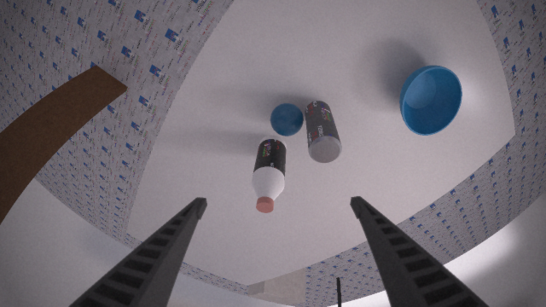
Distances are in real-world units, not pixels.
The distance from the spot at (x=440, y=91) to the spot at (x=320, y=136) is 305 millimetres.
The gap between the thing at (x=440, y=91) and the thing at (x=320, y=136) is 130 millimetres.
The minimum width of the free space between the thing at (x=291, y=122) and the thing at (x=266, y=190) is 32 millimetres.
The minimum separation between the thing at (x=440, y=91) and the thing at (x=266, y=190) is 249 millimetres.
